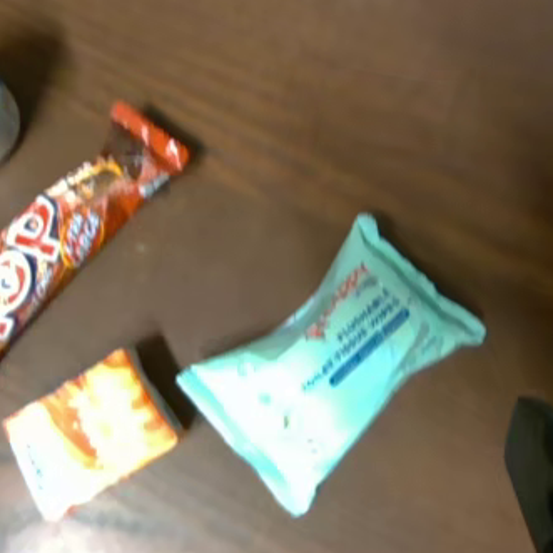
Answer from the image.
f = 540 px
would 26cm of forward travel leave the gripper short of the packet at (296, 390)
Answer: no
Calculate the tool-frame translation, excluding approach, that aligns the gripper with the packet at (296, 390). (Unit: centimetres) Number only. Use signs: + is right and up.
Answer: (+3.4, -8.5)
